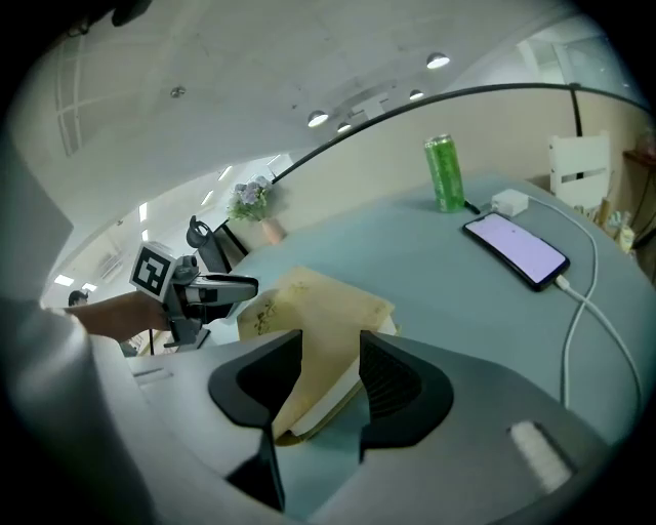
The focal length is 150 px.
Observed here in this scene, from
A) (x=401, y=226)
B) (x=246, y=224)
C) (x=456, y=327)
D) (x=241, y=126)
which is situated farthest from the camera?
(x=241, y=126)

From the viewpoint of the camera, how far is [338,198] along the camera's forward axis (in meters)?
0.57

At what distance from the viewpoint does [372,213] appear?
452 mm

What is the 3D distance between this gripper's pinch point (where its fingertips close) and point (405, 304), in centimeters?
12.2

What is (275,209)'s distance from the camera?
0.68 m

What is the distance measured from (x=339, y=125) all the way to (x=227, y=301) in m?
7.01

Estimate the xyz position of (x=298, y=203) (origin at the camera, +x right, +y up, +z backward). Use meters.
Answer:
(-0.133, 0.217, -0.632)

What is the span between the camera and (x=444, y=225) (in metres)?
0.25

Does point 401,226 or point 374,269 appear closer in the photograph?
point 374,269

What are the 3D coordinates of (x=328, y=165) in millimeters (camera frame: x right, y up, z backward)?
(-6, 319, -508)

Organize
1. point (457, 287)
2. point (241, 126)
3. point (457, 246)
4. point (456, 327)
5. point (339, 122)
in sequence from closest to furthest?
point (456, 327)
point (457, 287)
point (457, 246)
point (241, 126)
point (339, 122)

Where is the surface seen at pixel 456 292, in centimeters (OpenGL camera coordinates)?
(14.7, -4.5, -14.7)

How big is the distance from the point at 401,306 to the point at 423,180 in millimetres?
467

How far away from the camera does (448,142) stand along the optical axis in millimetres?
194

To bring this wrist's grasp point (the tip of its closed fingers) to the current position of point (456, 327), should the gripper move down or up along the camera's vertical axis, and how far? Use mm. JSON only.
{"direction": "down", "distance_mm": 20}

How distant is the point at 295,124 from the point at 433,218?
5654mm

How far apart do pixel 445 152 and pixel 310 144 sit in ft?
20.02

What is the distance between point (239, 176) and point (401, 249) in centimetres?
623.4

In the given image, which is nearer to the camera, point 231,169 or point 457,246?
point 457,246

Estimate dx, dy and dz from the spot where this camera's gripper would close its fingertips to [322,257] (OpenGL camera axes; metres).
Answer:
(-0.012, 0.045, -0.271)

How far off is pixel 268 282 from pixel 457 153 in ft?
2.32

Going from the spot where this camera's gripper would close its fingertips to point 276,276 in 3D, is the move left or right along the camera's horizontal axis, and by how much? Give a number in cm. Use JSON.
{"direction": "left", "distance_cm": 14.6}

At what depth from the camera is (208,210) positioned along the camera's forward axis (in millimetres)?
5020

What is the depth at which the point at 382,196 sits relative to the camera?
0.52 meters

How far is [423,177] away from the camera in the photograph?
0.44m

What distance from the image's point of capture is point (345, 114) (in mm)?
4663
